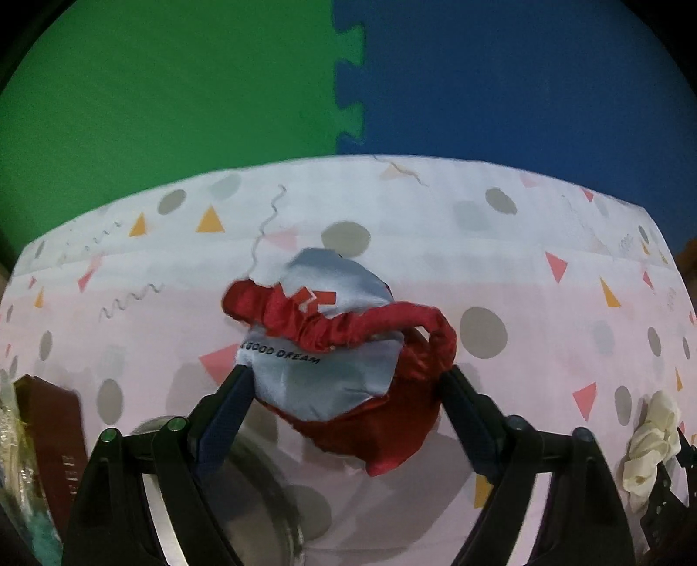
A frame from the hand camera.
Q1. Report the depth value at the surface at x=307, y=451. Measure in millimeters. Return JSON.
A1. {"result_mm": 113}

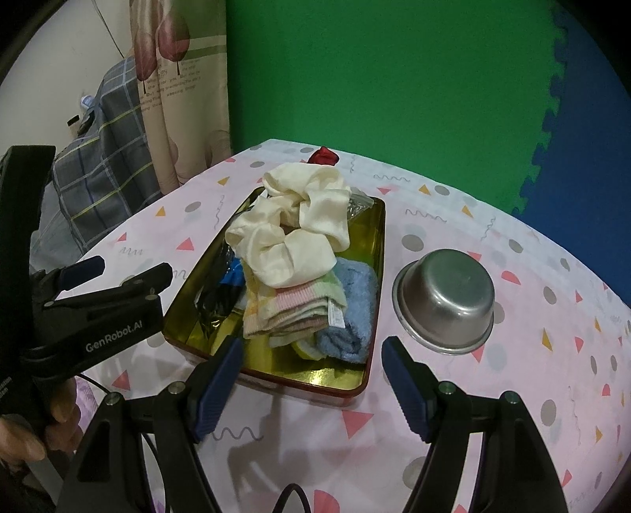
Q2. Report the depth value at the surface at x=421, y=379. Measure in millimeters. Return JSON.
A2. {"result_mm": 78}

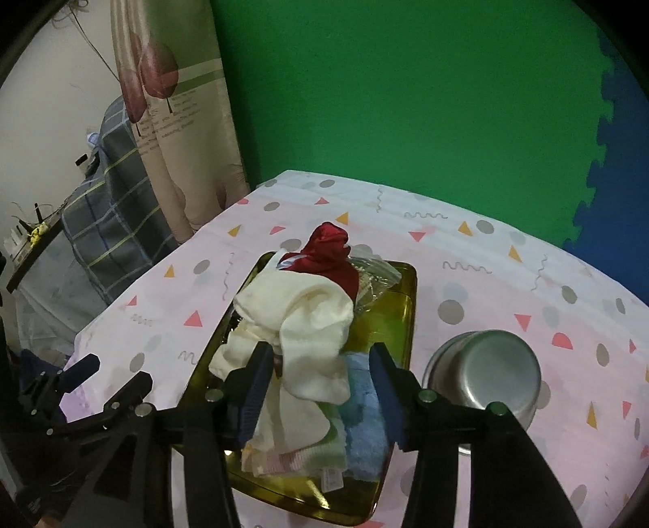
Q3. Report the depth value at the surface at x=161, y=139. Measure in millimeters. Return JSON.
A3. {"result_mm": 359}

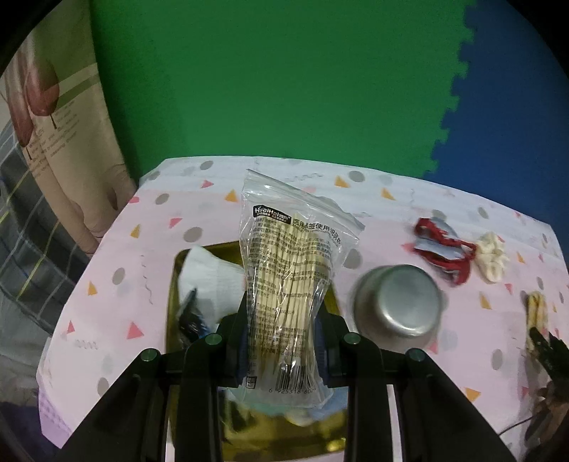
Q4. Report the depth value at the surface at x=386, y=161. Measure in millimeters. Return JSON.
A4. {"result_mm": 379}

